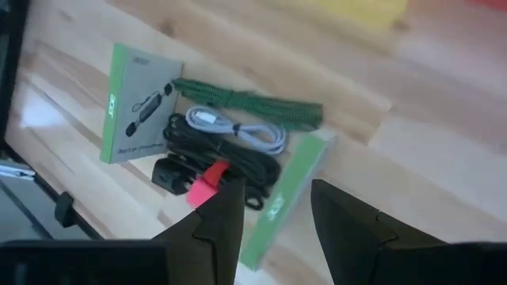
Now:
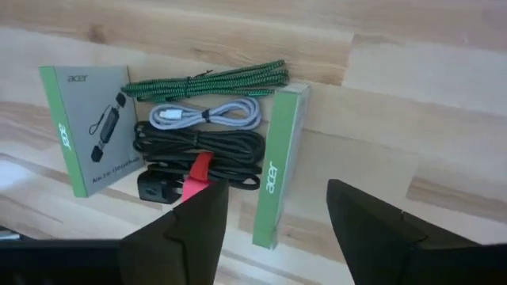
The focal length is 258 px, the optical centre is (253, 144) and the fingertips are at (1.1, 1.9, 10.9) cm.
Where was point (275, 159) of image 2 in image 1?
[285, 191]
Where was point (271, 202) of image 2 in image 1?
[267, 228]
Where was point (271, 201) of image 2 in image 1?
[268, 227]
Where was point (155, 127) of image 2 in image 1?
[188, 123]
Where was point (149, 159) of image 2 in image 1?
[172, 149]
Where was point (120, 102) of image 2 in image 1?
[166, 91]
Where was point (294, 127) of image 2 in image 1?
[312, 168]
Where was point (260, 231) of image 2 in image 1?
[249, 251]
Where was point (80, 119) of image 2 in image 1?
[129, 95]
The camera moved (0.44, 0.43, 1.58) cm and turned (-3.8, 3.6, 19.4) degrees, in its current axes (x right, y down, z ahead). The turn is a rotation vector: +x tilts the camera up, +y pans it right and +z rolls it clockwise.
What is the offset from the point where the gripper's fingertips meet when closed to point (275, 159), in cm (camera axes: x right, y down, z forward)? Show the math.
Same point in image 1: (285, 191)
Lens distortion: small
Without the rotation = (285, 191) rotated by (3.8, -3.6, -19.4) degrees = (279, 163)
Shift in x = 279 - 275 = 4 px, too small to triangulate
Depth ≈ 16.9 cm
Right of the camera = (x - centre x) * depth / focal length = (275 - 253) * 16.9 / 258 = 1.4 cm
Down from the camera = (y - centre y) * depth / focal length = (159 - 144) * 16.9 / 258 = 1.0 cm
Offset = (right, down, depth) - fingertips = (1.4, 1.0, 16.9) - (1.1, 1.9, 10.9) = (0.3, -0.9, 6.0) cm
Between the fingers? no
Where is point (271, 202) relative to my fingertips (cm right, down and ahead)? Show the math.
Same point in image 1: (267, 228)
Lens distortion: small
Without the rotation = (267, 228) rotated by (3.8, -3.6, -19.4) degrees = (275, 203)
Shift in x = 275 - 271 = 4 px, too small to triangulate
Depth ≈ 17.8 cm
Right of the camera = (x - centre x) * depth / focal length = (271 - 253) * 17.8 / 258 = 1.2 cm
Down from the camera = (y - centre y) * depth / focal length = (202 - 144) * 17.8 / 258 = 4.0 cm
Offset = (right, down, depth) - fingertips = (1.2, 4.0, 17.8) - (1.1, 1.9, 10.9) = (0.1, 2.1, 6.9) cm
Between the fingers? no
